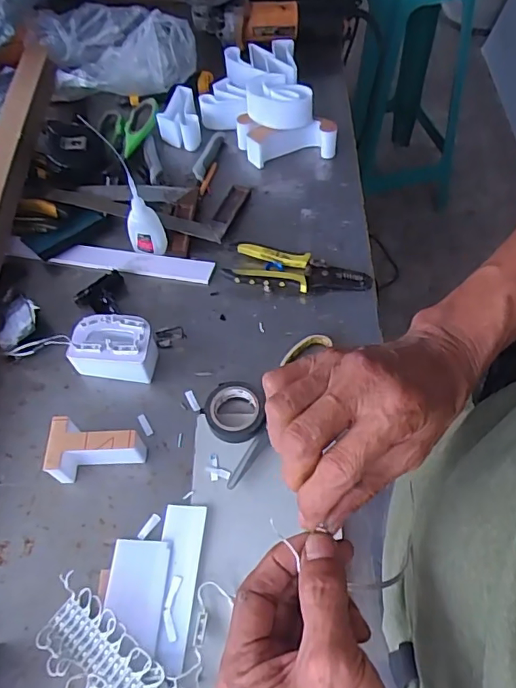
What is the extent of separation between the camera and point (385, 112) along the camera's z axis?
1.749 metres

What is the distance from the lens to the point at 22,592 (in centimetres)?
45.3

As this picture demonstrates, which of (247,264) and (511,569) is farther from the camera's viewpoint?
(247,264)

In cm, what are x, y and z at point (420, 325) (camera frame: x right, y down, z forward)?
(10.5, -1.2, 33.3)

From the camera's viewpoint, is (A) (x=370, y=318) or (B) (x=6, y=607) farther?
(A) (x=370, y=318)

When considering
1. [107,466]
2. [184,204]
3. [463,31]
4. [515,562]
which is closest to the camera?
[515,562]

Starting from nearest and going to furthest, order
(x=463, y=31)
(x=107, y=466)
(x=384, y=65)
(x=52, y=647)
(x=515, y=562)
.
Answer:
(x=515, y=562) < (x=52, y=647) < (x=107, y=466) < (x=384, y=65) < (x=463, y=31)

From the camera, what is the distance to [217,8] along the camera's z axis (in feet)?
2.696

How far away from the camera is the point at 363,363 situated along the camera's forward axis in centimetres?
27.2

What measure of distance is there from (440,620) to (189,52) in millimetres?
805

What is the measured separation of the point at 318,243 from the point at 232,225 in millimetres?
110

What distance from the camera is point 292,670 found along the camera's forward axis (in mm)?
244

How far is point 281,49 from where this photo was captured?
81.3 centimetres

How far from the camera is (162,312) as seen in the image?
1.982 ft

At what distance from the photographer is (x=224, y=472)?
0.495m

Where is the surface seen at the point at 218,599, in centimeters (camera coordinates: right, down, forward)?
(-3.4, 21.7, 43.7)

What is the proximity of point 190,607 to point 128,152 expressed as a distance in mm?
598

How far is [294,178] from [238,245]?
0.551 ft

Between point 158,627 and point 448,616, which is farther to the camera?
point 158,627

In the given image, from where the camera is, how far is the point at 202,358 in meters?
0.569

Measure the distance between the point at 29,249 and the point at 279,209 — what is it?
326 millimetres

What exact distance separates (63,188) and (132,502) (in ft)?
1.454

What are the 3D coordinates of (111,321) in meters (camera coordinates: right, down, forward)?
(-0.154, -0.024, 0.544)
